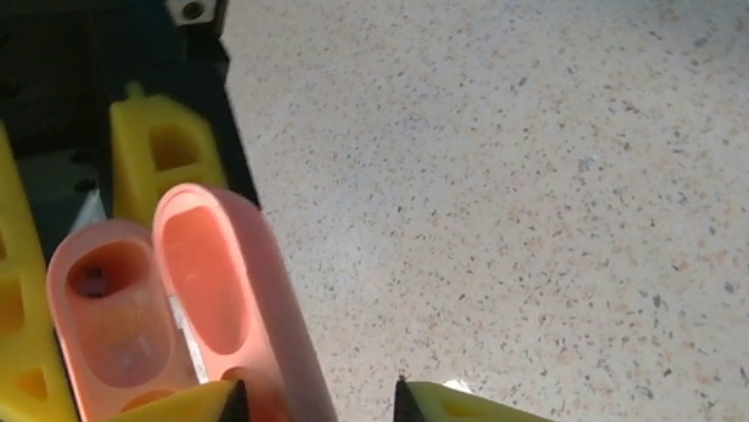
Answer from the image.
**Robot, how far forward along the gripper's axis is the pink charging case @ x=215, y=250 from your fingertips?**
roughly 1.3 centimetres

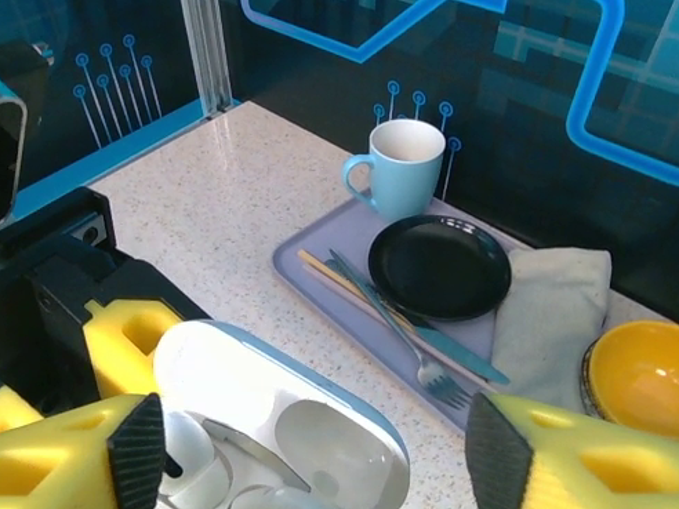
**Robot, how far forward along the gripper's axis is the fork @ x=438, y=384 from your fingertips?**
roughly 30.5 centimetres

